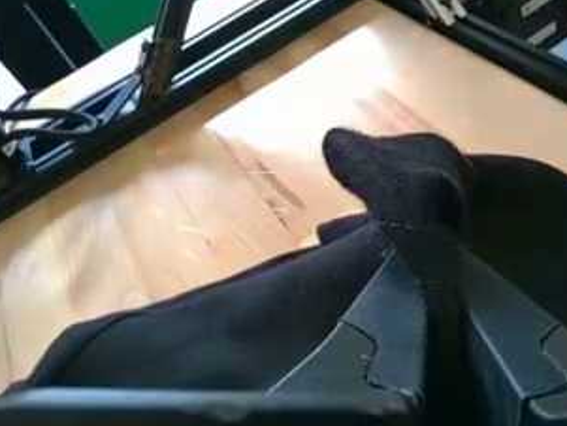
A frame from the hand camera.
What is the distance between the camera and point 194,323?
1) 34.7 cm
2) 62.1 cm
1
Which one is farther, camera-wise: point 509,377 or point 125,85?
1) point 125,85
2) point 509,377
1
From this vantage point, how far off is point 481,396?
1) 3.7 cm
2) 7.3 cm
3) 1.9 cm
2
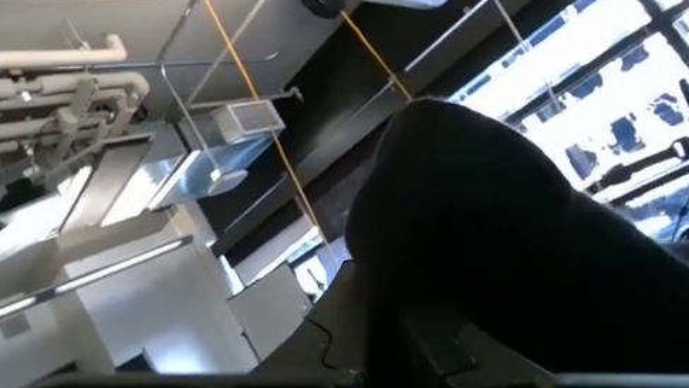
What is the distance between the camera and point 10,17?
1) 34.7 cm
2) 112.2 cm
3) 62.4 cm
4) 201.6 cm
4
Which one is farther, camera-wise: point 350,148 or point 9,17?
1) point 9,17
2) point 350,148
2
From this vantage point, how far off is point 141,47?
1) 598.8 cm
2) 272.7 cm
2
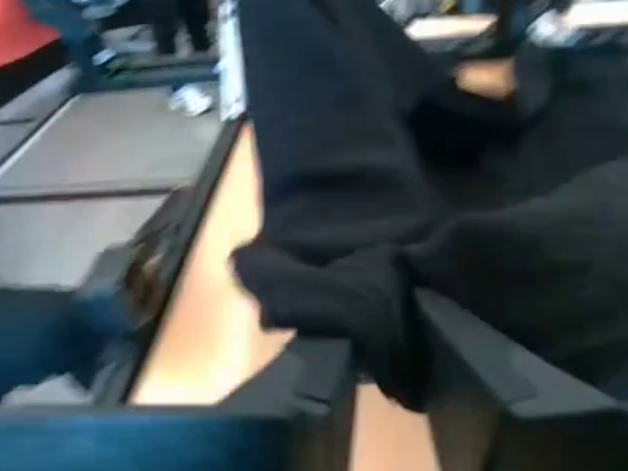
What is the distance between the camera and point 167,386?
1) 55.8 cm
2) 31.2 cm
2
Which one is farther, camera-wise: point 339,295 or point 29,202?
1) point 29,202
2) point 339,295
1
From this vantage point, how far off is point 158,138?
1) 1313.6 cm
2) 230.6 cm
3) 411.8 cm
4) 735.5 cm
2
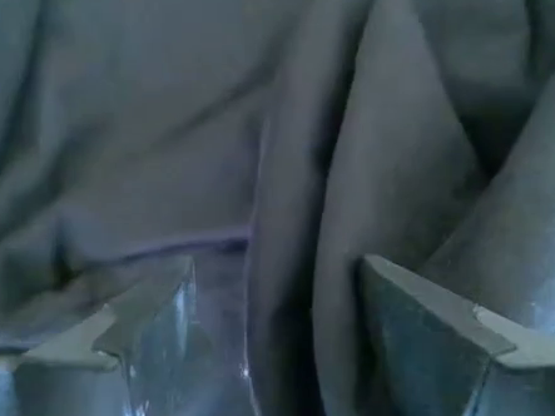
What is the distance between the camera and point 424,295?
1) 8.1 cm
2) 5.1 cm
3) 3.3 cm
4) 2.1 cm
1
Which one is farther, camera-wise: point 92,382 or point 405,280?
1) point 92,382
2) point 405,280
2
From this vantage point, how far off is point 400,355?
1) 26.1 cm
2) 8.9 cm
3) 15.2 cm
2
